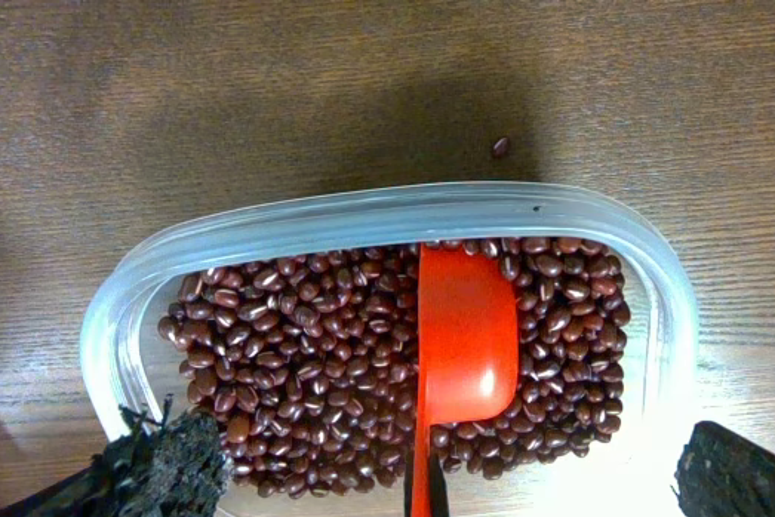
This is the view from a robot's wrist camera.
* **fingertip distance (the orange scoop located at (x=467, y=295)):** 5.0 cm.
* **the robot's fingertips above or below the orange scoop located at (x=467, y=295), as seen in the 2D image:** Below.
